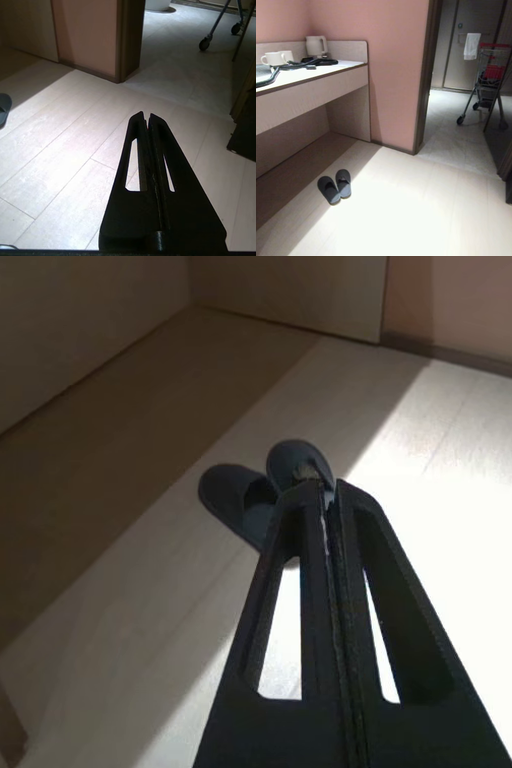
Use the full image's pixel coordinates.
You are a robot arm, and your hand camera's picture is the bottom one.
In camera coordinates, the slippers at (232, 497) have a depth of one hundred eleven centimetres.
The surface at (13, 471) appears at a camera distance of one hundred twenty-two centimetres.
The distance separating the surface at (73, 384) and the slippers at (232, 497) is roughly fifty-five centimetres.
The picture puts the surface at (225, 519) at a depth of one hundred ten centimetres.
Judging by eye, the surface at (73, 384) is one hundred forty-five centimetres from the camera.
The 3D distance between the surface at (16, 284) and the surface at (13, 471) comes to thirty-four centimetres.
Judging by eye, the surface at (505, 291) is one hundred thirty-five centimetres from the camera.
